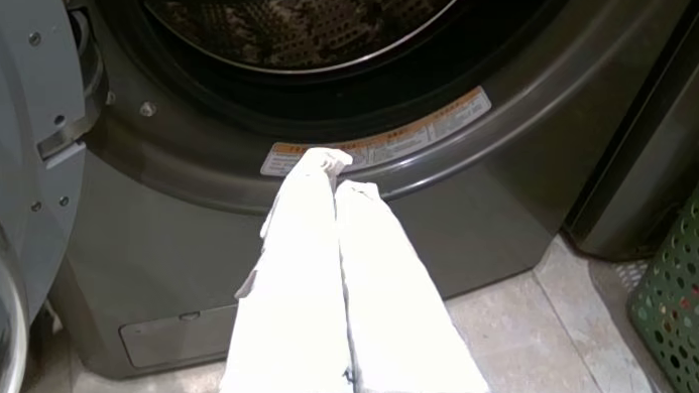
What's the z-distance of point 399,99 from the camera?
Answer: Approx. 685 millimeters.
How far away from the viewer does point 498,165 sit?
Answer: Approx. 746 millimeters.
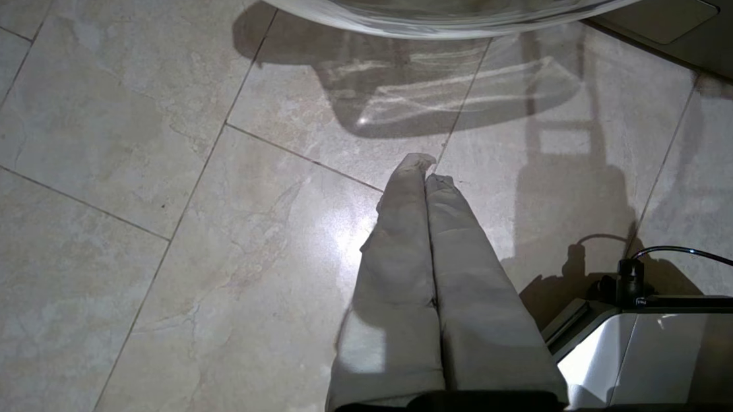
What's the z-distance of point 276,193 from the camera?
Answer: Approx. 714 millimeters.
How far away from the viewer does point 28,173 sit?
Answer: Approx. 734 millimeters.
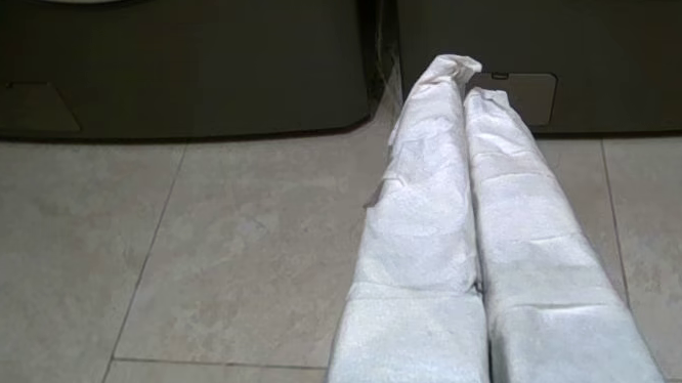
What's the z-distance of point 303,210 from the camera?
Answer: Approx. 1049 millimeters.
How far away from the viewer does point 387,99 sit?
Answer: Approx. 1137 millimeters.
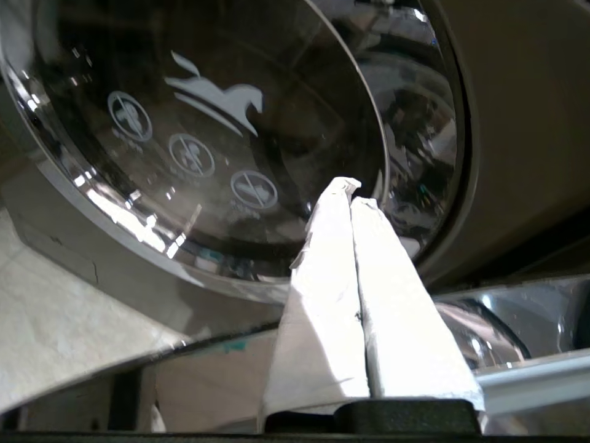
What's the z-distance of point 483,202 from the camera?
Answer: Approx. 340 millimeters.
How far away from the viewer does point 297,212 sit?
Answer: Approx. 446 millimeters.
